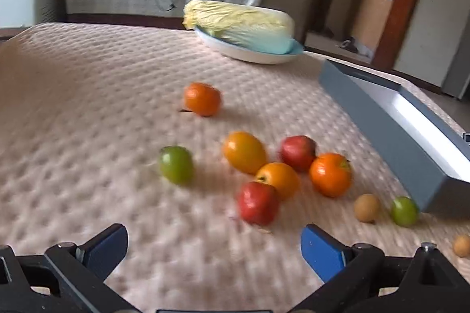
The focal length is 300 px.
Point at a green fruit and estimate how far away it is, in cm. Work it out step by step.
Location: (174, 162)
Endpoints: (176, 145), (176, 184)
Apparent size = 184 - 145 = 39 px
Real size ≈ 3.0 cm
Distance from the camera = focal length * real size / apparent size = 300 * 3.0 / 39 = 23.1 cm
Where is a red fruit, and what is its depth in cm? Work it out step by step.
Location: (259, 202)
Endpoints: (253, 224), (262, 183)
Apparent size = sqrt((262 - 253)^2 + (224 - 183)^2) = 42 px
Real size ≈ 3.0 cm
Distance from the camera = focal length * real size / apparent size = 300 * 3.0 / 42 = 21.4 cm
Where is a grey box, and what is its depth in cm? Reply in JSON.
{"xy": [448, 180], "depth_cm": 20.9}
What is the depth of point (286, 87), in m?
0.431
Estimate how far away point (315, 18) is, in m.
3.229
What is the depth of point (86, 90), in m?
0.324
